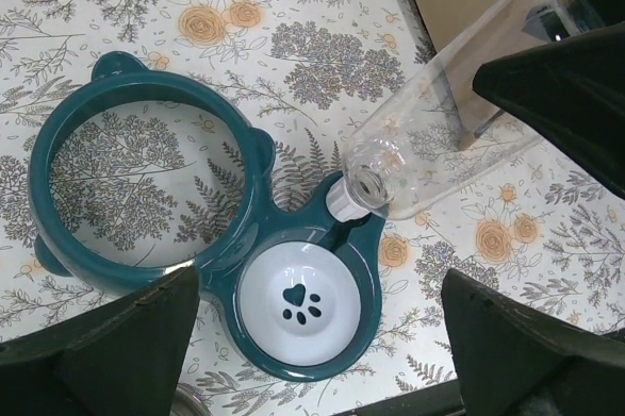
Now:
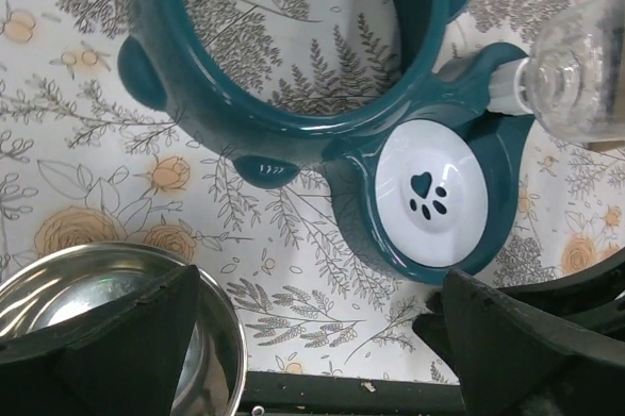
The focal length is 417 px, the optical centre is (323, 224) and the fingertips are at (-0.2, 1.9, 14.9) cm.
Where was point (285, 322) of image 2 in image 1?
[254, 392]
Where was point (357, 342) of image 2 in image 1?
[321, 385]
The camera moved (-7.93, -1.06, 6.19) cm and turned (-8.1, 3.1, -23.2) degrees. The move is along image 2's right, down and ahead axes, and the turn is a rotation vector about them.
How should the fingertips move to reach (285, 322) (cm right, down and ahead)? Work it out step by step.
Match in image 1: (254, 392)
Lens distortion: small
Without the rotation = (254, 392) rotated by (8.1, -3.1, 23.2) degrees = (187, 287)
Disparity in x = 187 - 285 = -98 px
Pixels from centre = 187 - 323 = -136 px
Depth = (focal length × move right - pixels from centre × move ahead) / disparity = (417 × (-7.93) - (-136) × 6.19) / (-98) = (-3306.81 - (-841.84)) / (-98) = -2464.97 / (-98) = 25.2 cm
Right of the camera = (x - centre x) × depth / focal length = (285 - 323) × 25.2 / 417 = -2.3 cm
Down from the camera = (y - centre y) × depth / focal length = (322 - 224) × 25.2 / 417 = 5.9 cm
Offset = (right, down, depth) - fingertips = (-2.3, 5.9, 25.2) - (-0.2, 1.9, 14.9) = (-2.1, 4.0, 10.3) cm
If I closed now, would that point be between the fingertips? no
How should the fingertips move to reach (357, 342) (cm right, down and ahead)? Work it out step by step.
Match in image 1: (321, 385)
Lens distortion: small
Without the rotation = (321, 385) rotated by (8.1, -3.1, 23.2) degrees = (250, 305)
Disparity in x = 250 - 357 = -107 px
Pixels from centre = 250 - 323 = -73 px
Depth = (focal length × move right - pixels from centre × move ahead) / disparity = (417 × (-7.93) - (-73) × 6.19) / (-107) = (-3306.81 - (-451.87)) / (-107) = -2854.94 / (-107) = 26.7 cm
Right of the camera = (x - centre x) × depth / focal length = (357 - 323) × 26.7 / 417 = 2.2 cm
Down from the camera = (y - centre y) × depth / focal length = (342 - 224) × 26.7 / 417 = 7.6 cm
Offset = (right, down, depth) - fingertips = (2.2, 7.6, 26.7) - (-0.2, 1.9, 14.9) = (2.4, 5.7, 11.8) cm
If I closed now, would that point be between the fingertips? no
